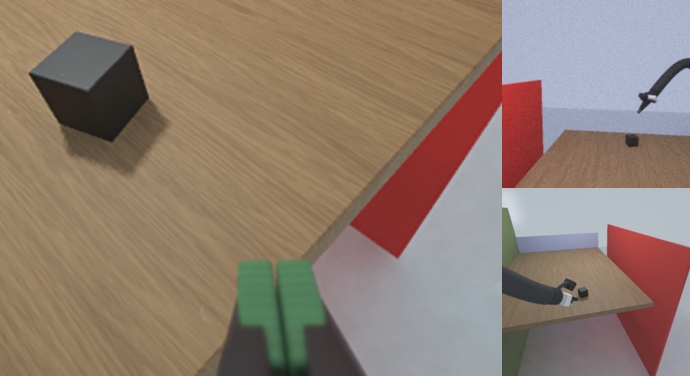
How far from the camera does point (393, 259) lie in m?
1.094

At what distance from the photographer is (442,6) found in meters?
0.325

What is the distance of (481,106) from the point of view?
63.3 cm

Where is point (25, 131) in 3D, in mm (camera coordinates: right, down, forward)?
(-156, -39, 259)

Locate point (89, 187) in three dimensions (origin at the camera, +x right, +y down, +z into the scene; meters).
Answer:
(-0.098, -0.001, 0.233)

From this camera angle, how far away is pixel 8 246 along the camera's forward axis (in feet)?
0.695

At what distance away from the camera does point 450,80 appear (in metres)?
0.275

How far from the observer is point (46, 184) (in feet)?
0.770

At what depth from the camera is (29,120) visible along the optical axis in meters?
0.265

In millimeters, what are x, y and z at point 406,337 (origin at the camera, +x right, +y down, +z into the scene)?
(373, 356, 985)

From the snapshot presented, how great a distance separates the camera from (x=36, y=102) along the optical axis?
275mm

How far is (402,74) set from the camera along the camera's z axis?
0.920ft
